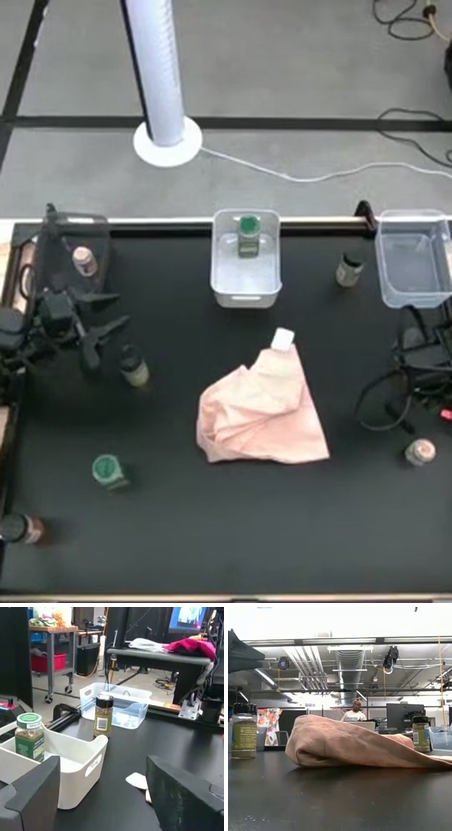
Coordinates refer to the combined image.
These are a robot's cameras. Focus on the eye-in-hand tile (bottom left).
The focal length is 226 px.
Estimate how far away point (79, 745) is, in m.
0.45
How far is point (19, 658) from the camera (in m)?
2.75
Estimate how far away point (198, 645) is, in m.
0.95
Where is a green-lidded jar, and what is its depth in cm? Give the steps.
Location: (30, 736)
Endpoints: (14, 737), (44, 737)
Apparent size = 44 - 14 = 30 px
Actual size ≈ 5.3 cm
Depth = focal length × actual size / apparent size = 226 × 5.3 / 30 = 39.9 cm
